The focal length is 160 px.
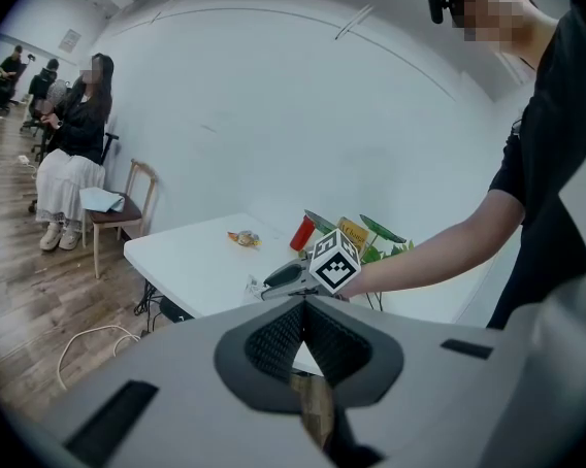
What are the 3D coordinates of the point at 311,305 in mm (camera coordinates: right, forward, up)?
(11, 97, -47)

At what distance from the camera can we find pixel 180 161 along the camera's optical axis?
78.1 cm

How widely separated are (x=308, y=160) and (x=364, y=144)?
30.7 cm

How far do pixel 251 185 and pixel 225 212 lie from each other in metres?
0.208

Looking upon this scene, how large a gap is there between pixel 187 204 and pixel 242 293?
0.798 metres

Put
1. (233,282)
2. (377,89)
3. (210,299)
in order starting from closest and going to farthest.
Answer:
1. (210,299)
2. (233,282)
3. (377,89)

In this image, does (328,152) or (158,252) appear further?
(328,152)

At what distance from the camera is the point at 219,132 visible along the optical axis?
73.3 centimetres

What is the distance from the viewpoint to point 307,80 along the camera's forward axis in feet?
2.078

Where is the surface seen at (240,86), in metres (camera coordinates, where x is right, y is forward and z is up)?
(-0.323, 0.669, 0.861)

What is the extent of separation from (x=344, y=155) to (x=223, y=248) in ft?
2.266

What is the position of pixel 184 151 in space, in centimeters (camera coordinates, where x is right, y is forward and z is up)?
(-66.9, 76.7, 49.0)

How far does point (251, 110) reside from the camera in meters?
0.697

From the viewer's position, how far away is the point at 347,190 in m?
0.729

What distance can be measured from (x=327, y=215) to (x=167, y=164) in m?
1.035

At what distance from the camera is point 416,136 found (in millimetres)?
632

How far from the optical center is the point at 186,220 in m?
0.841

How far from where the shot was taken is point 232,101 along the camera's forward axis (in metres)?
0.692

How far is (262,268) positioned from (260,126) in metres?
0.730

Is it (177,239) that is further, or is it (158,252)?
(177,239)

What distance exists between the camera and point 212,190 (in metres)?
0.794

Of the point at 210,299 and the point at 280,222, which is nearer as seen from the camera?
the point at 210,299

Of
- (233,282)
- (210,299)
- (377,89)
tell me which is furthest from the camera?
(377,89)
